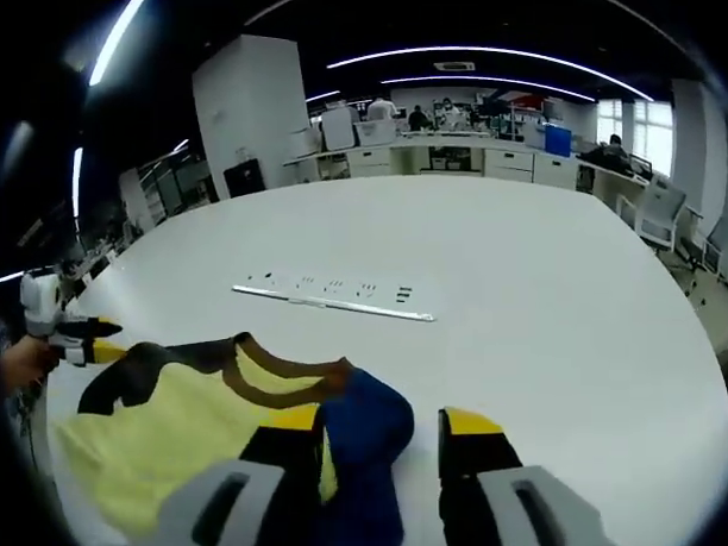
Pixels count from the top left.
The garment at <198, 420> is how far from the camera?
Around 5.7 inches.

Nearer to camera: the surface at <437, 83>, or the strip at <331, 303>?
The closer one is the strip at <331, 303>.

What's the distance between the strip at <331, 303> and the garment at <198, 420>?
Approximately 7.5 inches.

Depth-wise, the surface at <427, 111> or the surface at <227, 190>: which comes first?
Pretty sure it's the surface at <227, 190>.

